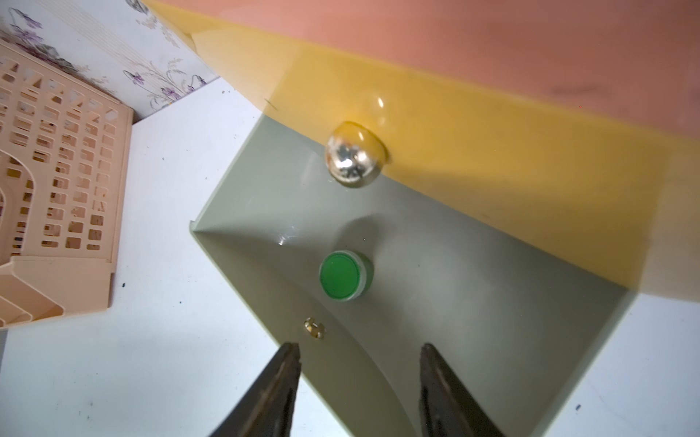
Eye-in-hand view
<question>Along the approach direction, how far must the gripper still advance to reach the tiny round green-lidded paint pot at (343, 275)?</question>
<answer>0.077 meters</answer>
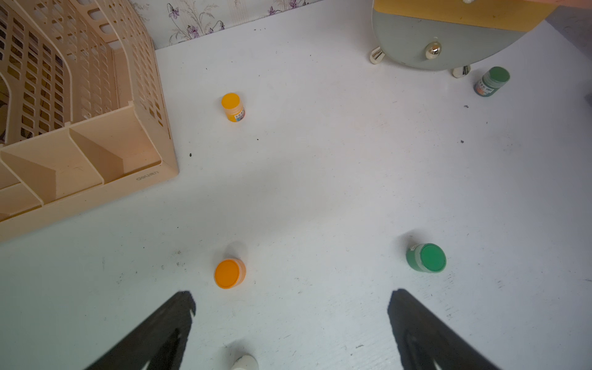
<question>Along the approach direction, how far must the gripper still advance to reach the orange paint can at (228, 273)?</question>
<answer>0.120 meters</answer>
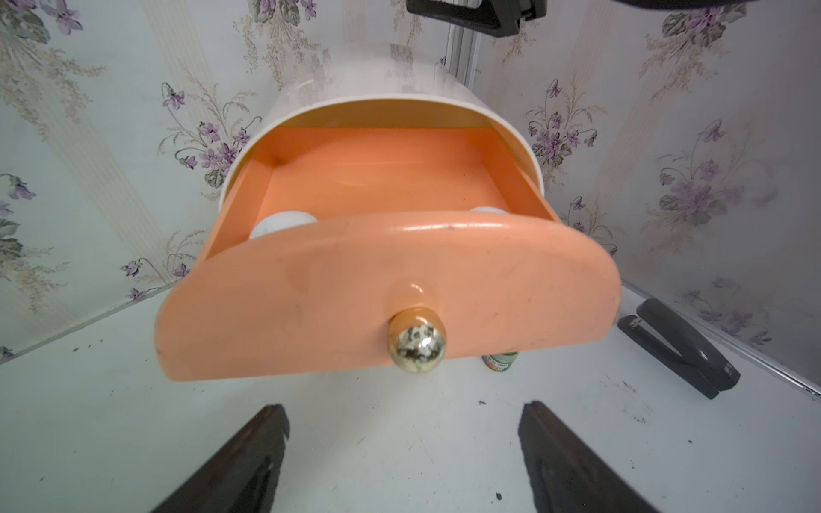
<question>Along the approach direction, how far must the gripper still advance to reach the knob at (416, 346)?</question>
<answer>0.015 meters</answer>
